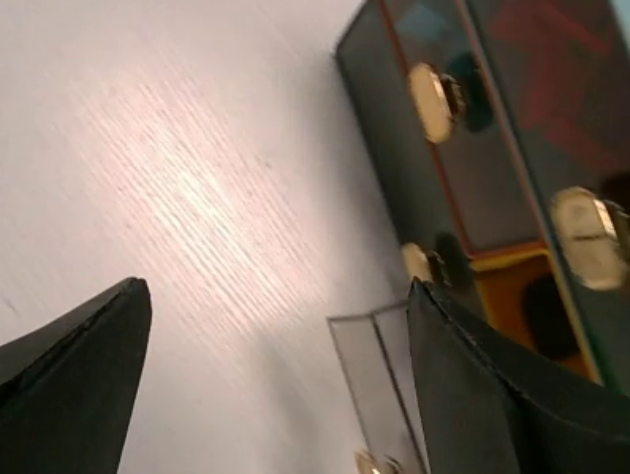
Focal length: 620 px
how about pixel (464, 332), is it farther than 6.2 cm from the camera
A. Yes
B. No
A.
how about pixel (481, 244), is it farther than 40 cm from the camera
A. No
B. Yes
A.
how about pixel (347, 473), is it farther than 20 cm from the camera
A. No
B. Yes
B.
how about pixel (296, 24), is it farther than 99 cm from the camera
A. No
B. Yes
A.
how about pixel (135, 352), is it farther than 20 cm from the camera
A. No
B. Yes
A.
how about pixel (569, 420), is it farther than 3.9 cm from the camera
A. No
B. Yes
B.
